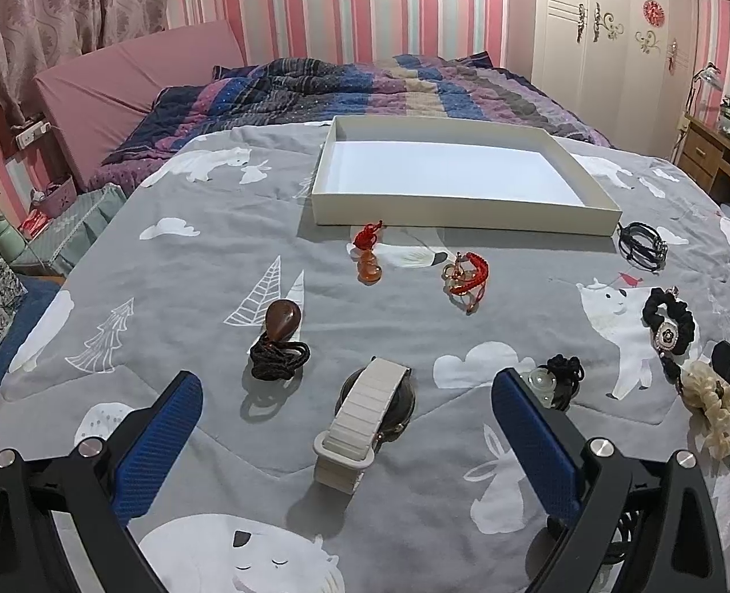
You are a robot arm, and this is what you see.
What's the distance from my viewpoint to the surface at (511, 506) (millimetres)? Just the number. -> 155
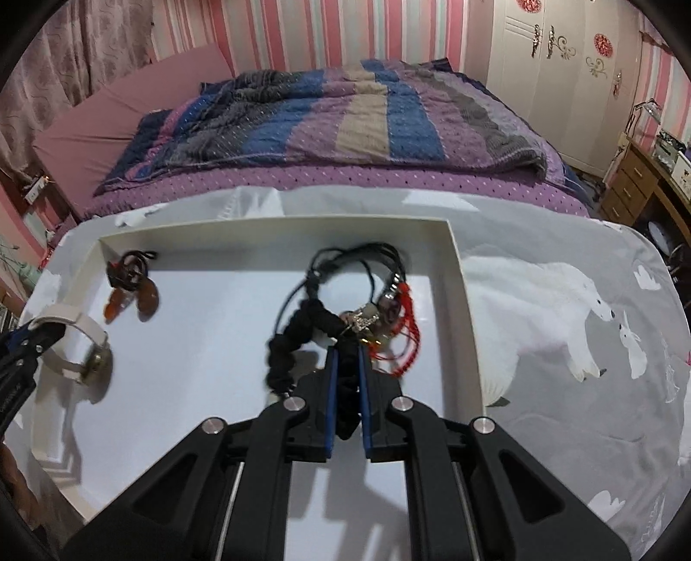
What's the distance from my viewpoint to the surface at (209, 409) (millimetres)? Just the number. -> 131
